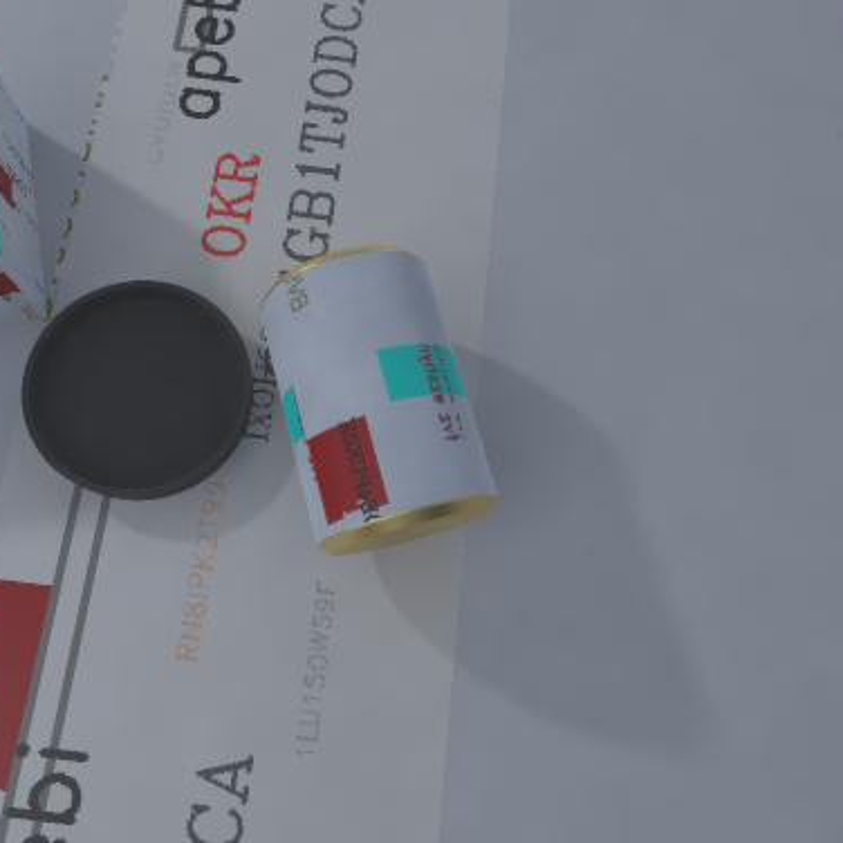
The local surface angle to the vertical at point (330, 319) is 71 deg.
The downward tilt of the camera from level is 73 deg.
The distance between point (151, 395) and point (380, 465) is 13 centimetres.
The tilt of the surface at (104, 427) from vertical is 90 deg.
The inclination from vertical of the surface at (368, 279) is 81 deg.
